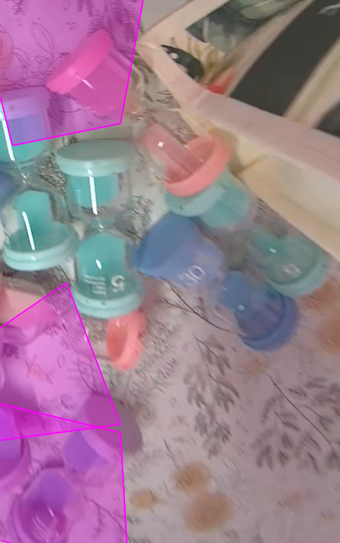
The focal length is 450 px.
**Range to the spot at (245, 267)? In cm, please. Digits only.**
32.9

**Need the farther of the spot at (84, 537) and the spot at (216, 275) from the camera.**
spot at (84, 537)

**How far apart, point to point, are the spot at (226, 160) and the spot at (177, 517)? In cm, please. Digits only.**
30.9

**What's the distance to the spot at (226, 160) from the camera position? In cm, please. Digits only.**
25.3

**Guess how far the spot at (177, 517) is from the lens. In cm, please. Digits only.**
44.0

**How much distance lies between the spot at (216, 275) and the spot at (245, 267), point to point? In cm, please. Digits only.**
4.5

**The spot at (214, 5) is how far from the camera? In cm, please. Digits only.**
23.9

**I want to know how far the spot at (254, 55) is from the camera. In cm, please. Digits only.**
19.7

